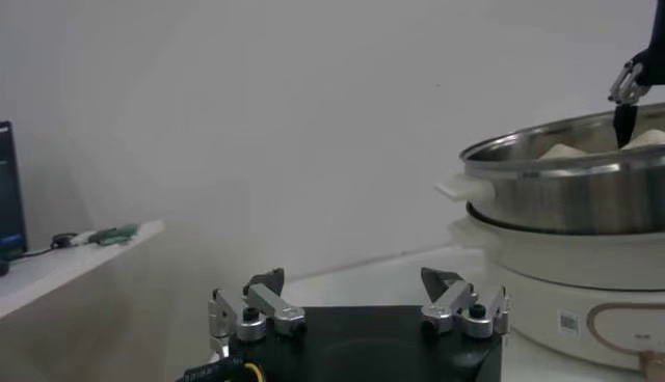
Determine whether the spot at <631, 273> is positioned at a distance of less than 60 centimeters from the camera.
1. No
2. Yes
2
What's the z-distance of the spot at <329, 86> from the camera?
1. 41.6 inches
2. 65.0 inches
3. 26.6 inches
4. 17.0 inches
3
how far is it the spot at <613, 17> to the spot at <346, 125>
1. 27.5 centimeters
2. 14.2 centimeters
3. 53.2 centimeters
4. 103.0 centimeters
3
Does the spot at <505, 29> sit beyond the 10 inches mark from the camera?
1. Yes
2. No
1
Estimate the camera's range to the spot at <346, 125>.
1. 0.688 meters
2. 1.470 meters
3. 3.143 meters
1
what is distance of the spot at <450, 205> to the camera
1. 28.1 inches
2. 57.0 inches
1
